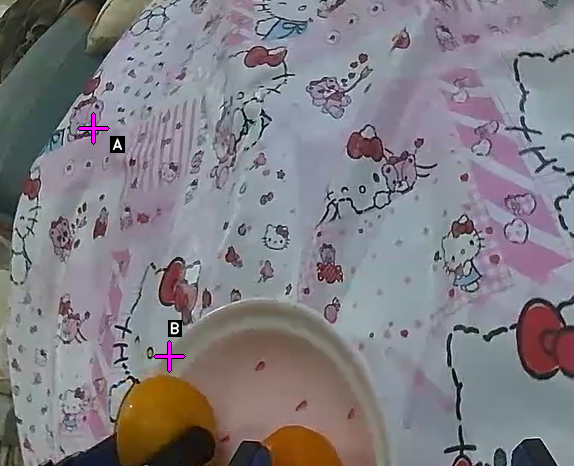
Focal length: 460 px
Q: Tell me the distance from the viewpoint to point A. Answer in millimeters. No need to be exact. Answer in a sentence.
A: It's 492mm away.
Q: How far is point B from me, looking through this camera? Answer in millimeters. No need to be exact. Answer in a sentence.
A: That's 280mm.
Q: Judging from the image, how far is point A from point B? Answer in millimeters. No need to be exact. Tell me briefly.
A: Around 326mm.
